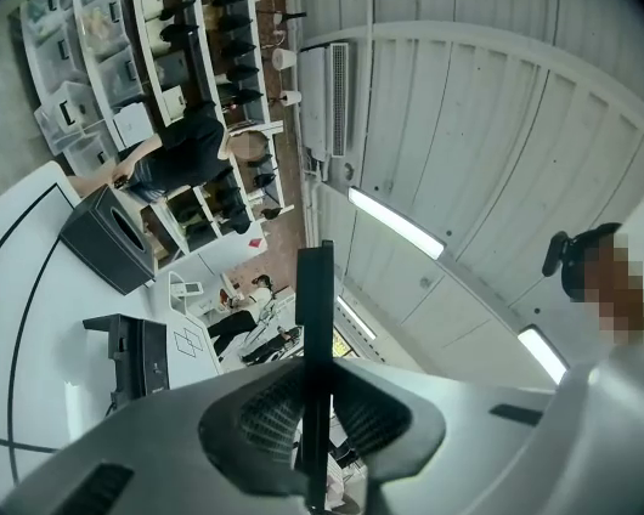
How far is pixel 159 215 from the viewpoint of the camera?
1.463m

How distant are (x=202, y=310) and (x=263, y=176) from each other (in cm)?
238.0

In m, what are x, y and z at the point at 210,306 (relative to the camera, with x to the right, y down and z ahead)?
(-1.878, 0.823, 2.743)

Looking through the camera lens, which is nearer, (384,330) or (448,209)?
(448,209)

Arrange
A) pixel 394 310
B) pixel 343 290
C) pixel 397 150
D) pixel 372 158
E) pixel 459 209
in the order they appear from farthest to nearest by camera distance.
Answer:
pixel 343 290 > pixel 394 310 > pixel 372 158 > pixel 397 150 > pixel 459 209

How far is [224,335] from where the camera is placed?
237.9cm

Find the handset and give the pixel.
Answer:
(315,343)

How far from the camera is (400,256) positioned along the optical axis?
2.578 meters

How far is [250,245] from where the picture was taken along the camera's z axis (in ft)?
8.230

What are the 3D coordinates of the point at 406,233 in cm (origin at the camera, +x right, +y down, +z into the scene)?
(87.0, -24.9, 180.0)

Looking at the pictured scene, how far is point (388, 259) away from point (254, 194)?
84.83 inches

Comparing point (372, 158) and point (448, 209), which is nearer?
point (448, 209)

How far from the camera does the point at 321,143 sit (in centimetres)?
228.3

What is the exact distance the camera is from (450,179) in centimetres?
151.6

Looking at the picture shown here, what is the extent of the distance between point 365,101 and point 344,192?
1299 mm

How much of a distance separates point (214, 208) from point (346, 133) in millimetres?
1995

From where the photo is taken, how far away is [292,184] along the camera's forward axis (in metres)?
3.097

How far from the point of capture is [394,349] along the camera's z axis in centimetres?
377.5
